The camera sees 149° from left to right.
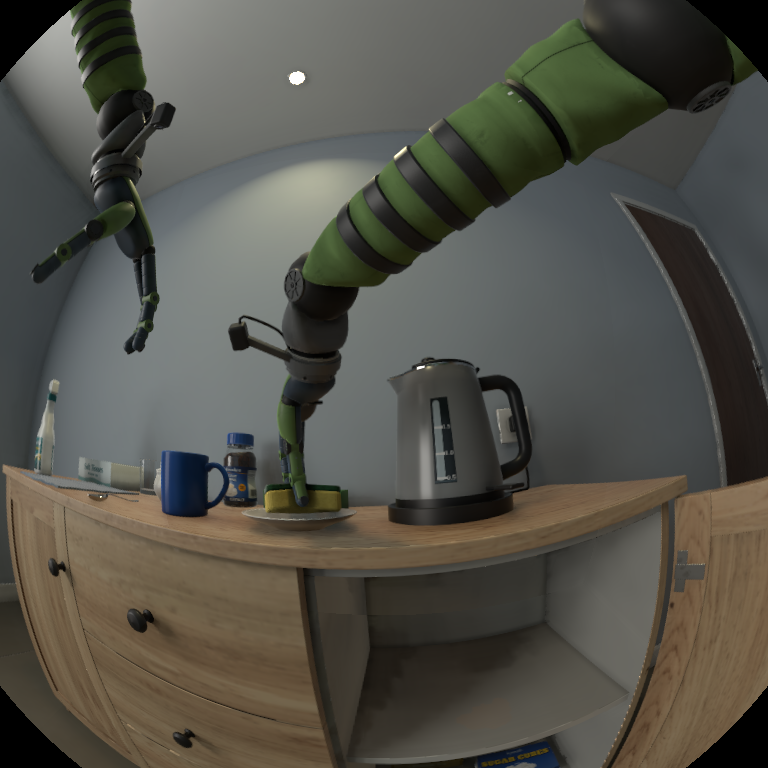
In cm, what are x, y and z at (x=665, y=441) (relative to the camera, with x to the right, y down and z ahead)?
(88.7, 18.1, 61.3)

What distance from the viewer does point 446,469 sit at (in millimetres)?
338

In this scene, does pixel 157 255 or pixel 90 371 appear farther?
pixel 157 255

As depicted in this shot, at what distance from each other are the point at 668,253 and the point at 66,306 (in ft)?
10.933

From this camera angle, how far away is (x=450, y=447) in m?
0.348

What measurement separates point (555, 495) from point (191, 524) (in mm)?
534

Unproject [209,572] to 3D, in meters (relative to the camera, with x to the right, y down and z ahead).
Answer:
(-0.188, 0.203, 0.232)

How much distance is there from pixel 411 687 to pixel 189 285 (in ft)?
4.335

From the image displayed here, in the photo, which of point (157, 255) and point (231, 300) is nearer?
point (231, 300)

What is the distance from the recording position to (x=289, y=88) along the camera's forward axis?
84.8 centimetres

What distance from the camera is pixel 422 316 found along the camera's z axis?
2.546ft

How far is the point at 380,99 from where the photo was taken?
38.21 inches

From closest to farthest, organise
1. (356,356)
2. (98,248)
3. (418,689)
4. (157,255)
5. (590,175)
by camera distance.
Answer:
1. (418,689)
2. (356,356)
3. (157,255)
4. (590,175)
5. (98,248)

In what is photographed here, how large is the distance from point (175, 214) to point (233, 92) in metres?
0.705

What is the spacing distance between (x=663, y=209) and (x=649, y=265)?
0.815 m

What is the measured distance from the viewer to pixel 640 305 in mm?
765

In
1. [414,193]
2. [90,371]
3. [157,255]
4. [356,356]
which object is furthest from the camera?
[157,255]

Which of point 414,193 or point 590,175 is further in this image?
point 590,175

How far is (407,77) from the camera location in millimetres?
848

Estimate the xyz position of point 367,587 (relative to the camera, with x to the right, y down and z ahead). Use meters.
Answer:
(-0.037, 0.456, 0.551)

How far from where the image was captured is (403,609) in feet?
1.735

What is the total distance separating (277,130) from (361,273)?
1.599 m

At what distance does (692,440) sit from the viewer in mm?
598
